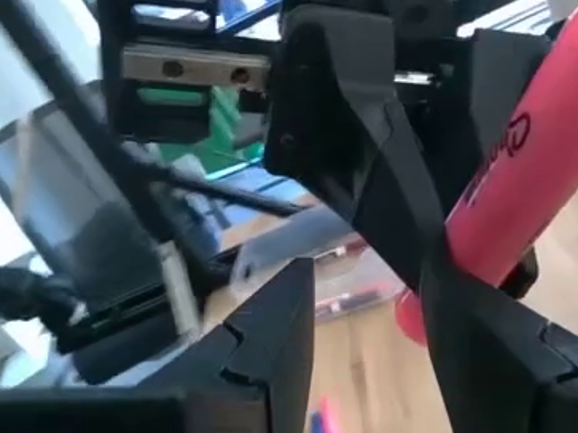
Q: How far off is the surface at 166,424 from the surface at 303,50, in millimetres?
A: Close to 116 mm.
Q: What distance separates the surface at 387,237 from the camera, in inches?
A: It's 4.9 in away.
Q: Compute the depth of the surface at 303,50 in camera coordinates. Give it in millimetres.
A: It's 136 mm away.
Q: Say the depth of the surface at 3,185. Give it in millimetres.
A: It's 1569 mm away.
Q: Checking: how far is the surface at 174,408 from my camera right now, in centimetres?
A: Approximately 3.7 cm.
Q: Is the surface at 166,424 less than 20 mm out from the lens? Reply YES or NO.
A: NO
